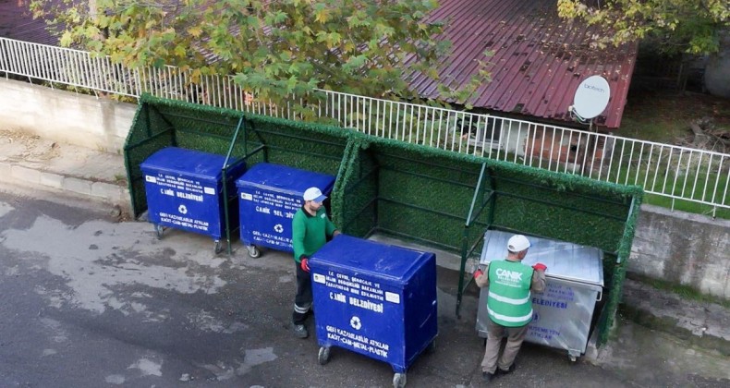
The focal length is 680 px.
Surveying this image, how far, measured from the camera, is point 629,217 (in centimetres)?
616

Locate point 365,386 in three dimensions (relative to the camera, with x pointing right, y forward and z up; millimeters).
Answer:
(4, 5977, -1693)

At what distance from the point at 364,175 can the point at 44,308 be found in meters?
3.65

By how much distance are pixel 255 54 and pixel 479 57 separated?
216 inches

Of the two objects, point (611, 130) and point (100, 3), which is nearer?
point (100, 3)

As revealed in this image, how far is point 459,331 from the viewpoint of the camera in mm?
6777

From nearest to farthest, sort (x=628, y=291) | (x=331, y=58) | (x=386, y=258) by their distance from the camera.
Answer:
(x=386, y=258) < (x=628, y=291) < (x=331, y=58)

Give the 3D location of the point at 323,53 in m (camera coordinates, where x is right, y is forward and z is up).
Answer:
(-0.55, 9.09, 1.88)

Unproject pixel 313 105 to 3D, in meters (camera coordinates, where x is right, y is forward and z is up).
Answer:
(-0.65, 8.66, 1.12)

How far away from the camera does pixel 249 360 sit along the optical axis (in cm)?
632

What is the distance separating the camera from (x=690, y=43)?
11.3m

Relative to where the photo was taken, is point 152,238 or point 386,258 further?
point 152,238

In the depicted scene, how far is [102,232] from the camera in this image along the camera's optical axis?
868 centimetres

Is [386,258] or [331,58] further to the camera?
[331,58]

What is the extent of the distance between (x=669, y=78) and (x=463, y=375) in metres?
12.2

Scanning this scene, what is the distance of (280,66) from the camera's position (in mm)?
8117

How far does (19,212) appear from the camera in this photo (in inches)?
363

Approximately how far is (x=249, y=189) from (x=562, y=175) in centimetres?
342

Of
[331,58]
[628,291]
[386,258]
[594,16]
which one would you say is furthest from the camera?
[594,16]

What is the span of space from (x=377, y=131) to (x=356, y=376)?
11.2 feet

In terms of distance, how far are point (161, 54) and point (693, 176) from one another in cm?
662

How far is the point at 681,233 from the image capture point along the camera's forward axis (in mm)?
7082

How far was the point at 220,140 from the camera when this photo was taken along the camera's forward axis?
8844mm
